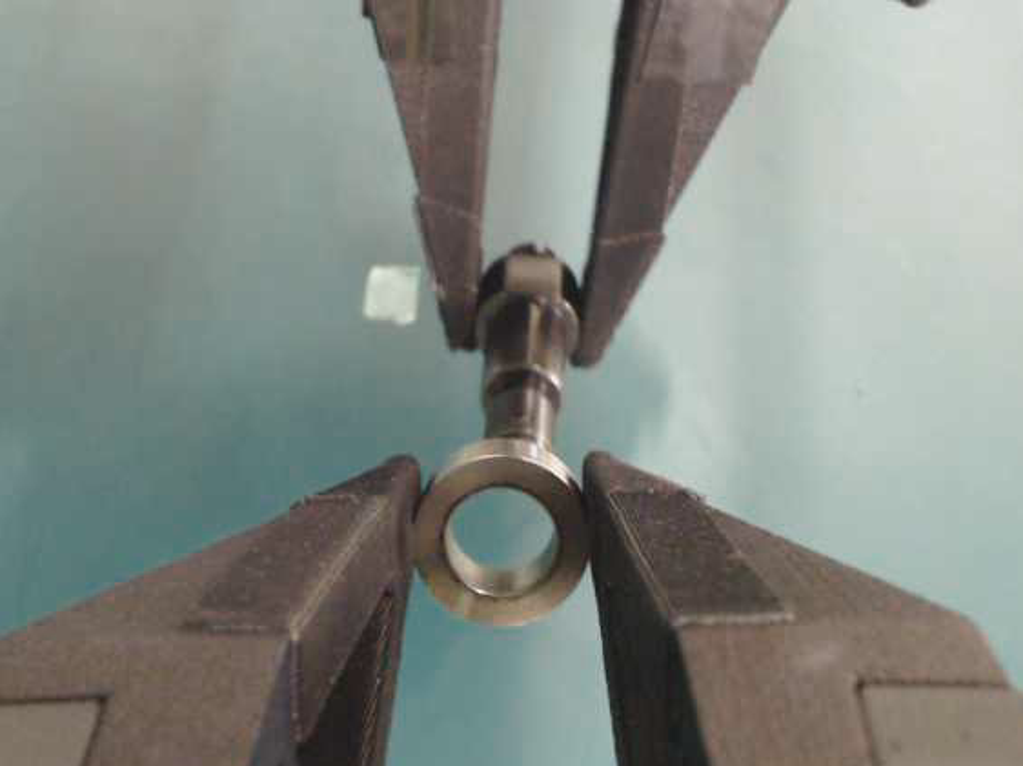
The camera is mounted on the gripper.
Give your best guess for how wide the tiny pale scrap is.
0.4 in

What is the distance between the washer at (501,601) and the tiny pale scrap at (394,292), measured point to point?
4.0 in

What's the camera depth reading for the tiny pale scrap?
9.5 in

